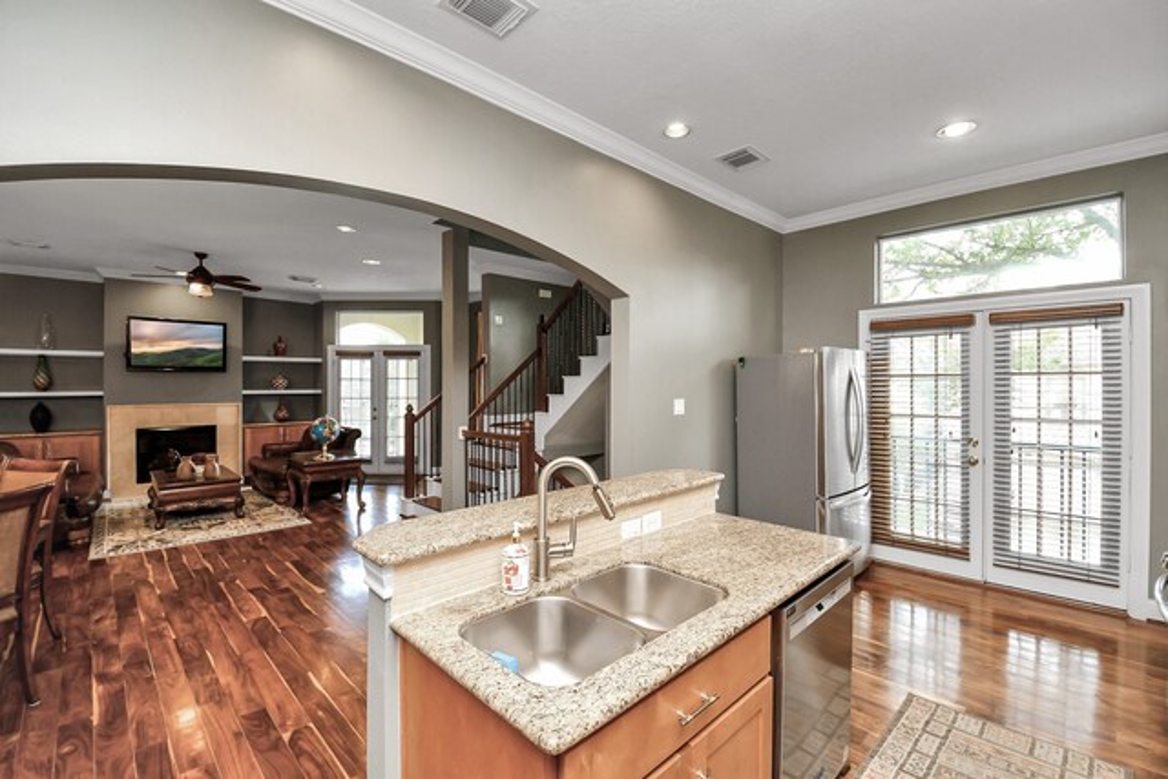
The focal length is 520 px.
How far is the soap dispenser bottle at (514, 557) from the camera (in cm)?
153.2
